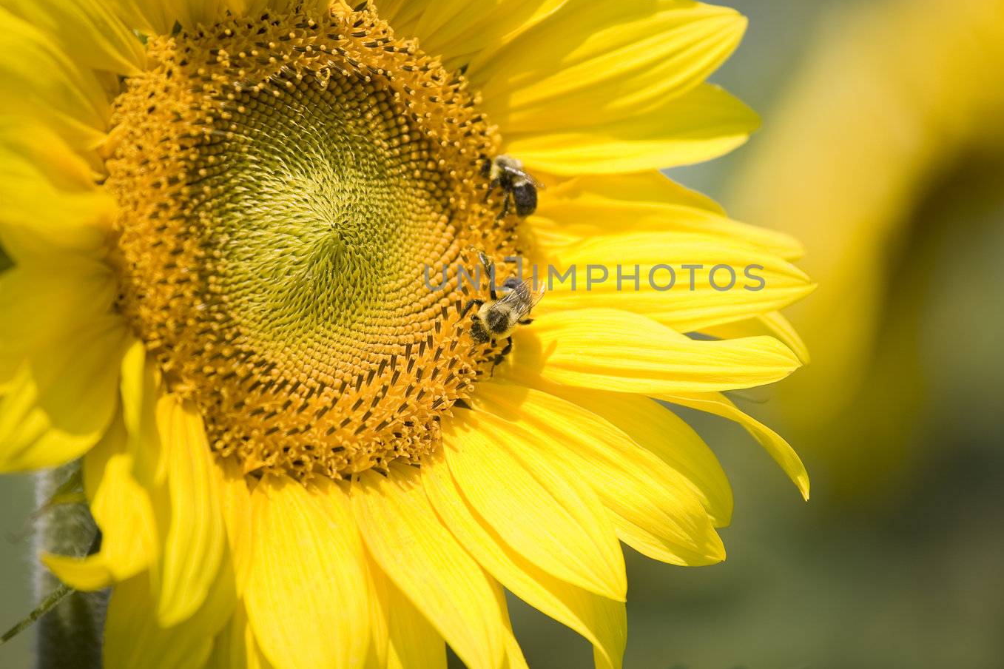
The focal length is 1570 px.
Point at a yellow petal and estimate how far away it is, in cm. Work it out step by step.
Location: (642, 355)
Endpoints: (514, 343), (793, 367)
Size in the image = √((793 − 514)² + (367 − 343)²) = 280 px
True size ≈ 6.0 cm
Distance from the camera = focal length × true size / size in the image = 1570 × 6.0 / 280 = 33.6 cm
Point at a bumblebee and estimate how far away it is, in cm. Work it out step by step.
Location: (502, 308)
Endpoints: (481, 341), (519, 278)
Size in the image = √((519 − 481)² + (341 − 278)²) = 74 px
True size ≈ 1.6 cm
Distance from the camera = focal length × true size / size in the image = 1570 × 1.6 / 74 = 33.9 cm
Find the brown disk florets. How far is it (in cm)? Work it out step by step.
Location: (305, 234)
Endpoints: (263, 15), (348, 473)
Size in the image = √((348 − 263)² + (473 − 15)²) = 466 px
True size ≈ 9.6 cm
Distance from the camera = focal length × true size / size in the image = 1570 × 9.6 / 466 = 32.3 cm
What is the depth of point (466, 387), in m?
0.345
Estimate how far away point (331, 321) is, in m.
0.330
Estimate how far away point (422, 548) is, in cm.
31.0
